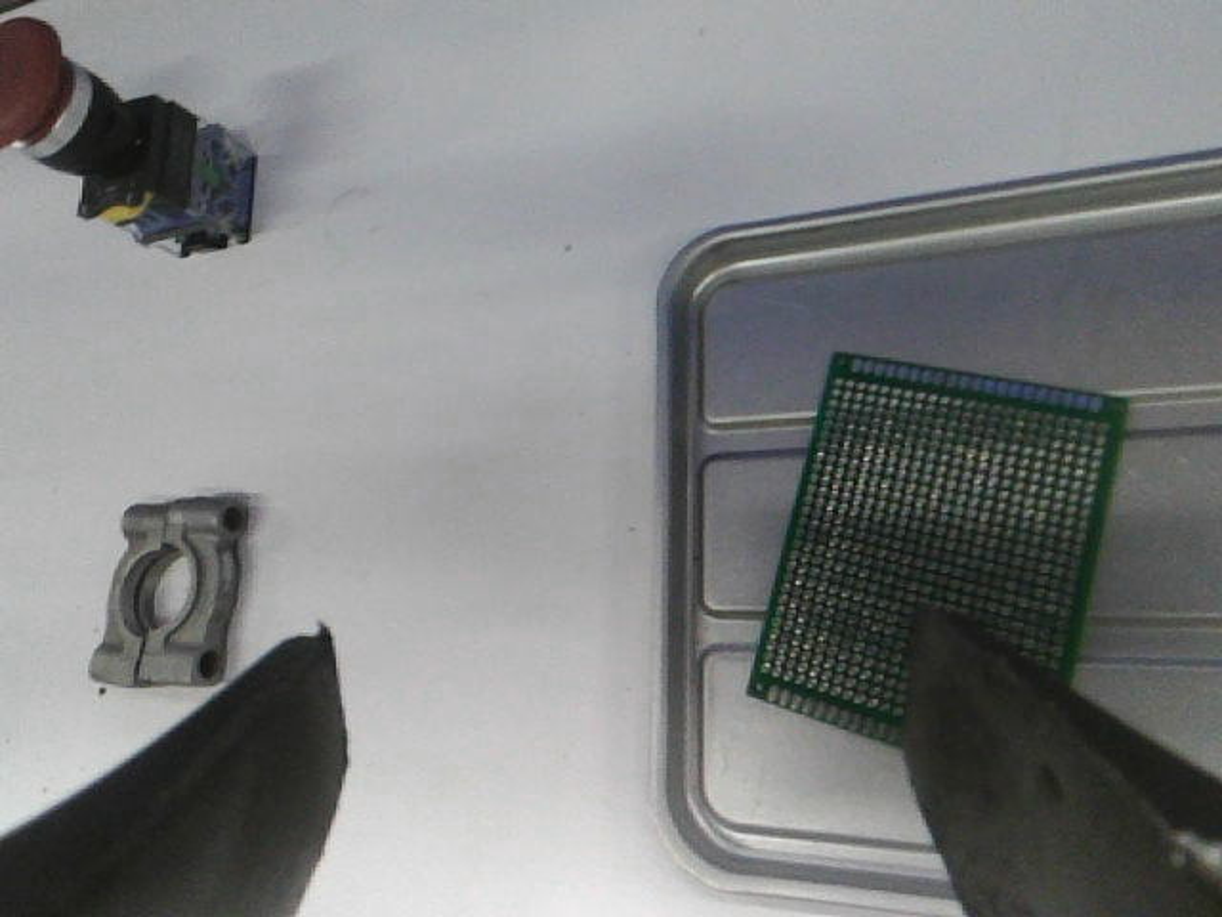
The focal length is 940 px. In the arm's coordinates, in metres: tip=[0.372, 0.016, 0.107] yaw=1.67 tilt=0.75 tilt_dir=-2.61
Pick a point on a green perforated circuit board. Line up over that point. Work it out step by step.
Green perforated circuit board: pixel (951, 491)
Where the gripper would land: (795, 712)
Gap right in the image ≈ 0.036 m
Gap up in the image ≈ 0.044 m
Image right, in the arm's axes = (cos(yaw), sin(yaw)) = (cos(1.67), sin(1.67)) = (-0.099, 0.995)
Image up, in the arm's axes = (-sin(yaw), cos(yaw)) = (-0.995, -0.099)
Move = gap right · image right + gap up · image up = 0.036 · (-0.099, 0.995) + 0.044 · (-0.995, -0.099) = (-0.047, 0.031) m
Goal = tip + move = (0.372, 0.016) + (-0.047, 0.031) = (0.325, 0.047) m
Length of the move = √((-0.047)² + 0.031²) = 0.056 m
Lined up before moving (within 0.02 m)? 0.056 ≥ 0.02, so no
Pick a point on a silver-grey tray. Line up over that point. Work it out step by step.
Silver-grey tray: pixel (1079, 281)
Where the gripper would land: (795, 712)
Gap right in the image ≈ 0.068 m
Gap up in the image ≈ 0.087 m
Image right, in the arm's axes = (cos(yaw), sin(yaw)) = (cos(1.67), sin(1.67)) = (-0.099, 0.995)
Image up, in the arm's axes = (-sin(yaw), cos(yaw)) = (-0.995, -0.099)
Move = gap right · image right + gap up · image up = 0.068 · (-0.099, 0.995) + 0.087 · (-0.995, -0.099) = (-0.093, 0.059) m
Goal = tip + move = (0.372, 0.016) + (-0.093, 0.059) = (0.279, 0.075) m
Length of the move = √((-0.093)² + 0.059²) = 0.110 m
Lined up before moving (within 0.02 m)? 0.110 ≥ 0.02, so no
